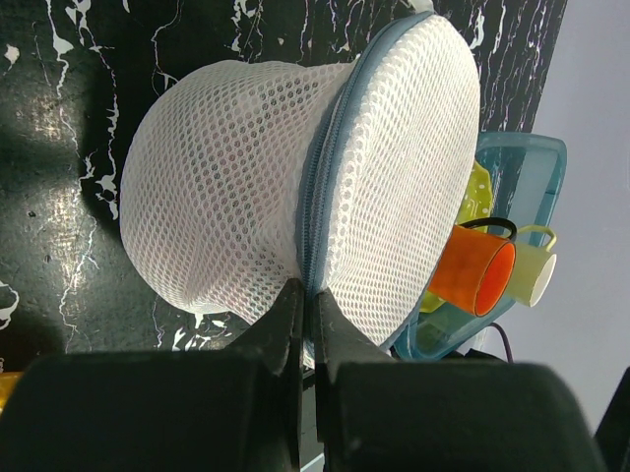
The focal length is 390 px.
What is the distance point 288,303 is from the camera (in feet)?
0.367

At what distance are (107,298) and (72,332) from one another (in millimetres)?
27

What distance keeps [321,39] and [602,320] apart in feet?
2.211

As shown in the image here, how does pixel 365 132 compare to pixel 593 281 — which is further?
pixel 593 281

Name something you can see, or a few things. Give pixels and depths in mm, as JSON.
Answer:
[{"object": "orange cup", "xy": [472, 270], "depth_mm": 388}, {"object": "yellow cup", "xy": [534, 278], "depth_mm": 509}, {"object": "teal tray", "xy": [532, 167], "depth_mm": 611}, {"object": "laundry bag", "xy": [227, 197], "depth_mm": 152}]

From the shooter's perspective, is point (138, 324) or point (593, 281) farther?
point (593, 281)

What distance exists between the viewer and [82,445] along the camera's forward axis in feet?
0.109

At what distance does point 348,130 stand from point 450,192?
0.105m

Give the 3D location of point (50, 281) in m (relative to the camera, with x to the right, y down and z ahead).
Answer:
(-0.149, 0.024, 0.212)

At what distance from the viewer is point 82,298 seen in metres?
0.227

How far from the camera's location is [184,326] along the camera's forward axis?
285mm

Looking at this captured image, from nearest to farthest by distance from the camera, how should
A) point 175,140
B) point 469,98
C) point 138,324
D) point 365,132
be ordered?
point 365,132
point 175,140
point 469,98
point 138,324

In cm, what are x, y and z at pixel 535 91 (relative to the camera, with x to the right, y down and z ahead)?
(34.6, -23.4, 60.2)

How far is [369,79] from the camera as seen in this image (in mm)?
127

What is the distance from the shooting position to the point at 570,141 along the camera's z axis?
638 mm

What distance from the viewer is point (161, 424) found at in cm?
3.4

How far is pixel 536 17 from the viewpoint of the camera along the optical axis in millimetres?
525

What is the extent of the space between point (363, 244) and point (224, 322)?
0.622 ft
